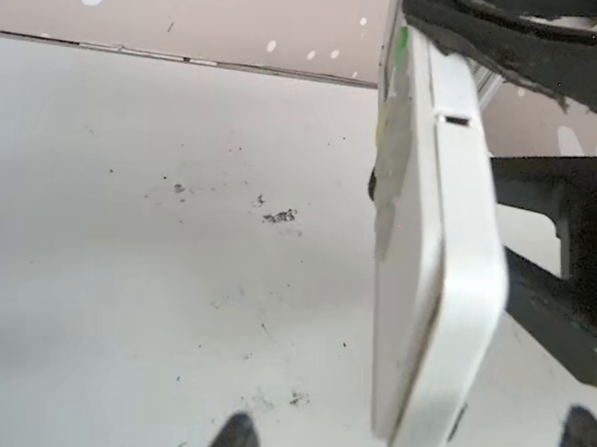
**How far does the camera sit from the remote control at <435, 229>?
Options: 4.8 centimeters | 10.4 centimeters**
10.4 centimeters

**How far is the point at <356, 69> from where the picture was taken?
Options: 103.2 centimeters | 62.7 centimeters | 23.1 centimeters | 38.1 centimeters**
62.7 centimeters

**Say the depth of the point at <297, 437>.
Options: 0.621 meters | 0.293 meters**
0.293 meters

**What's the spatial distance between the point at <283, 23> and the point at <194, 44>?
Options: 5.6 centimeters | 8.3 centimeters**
8.3 centimeters

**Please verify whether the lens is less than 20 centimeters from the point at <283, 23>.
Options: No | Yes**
No

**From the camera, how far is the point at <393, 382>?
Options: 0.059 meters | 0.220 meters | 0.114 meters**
0.114 meters

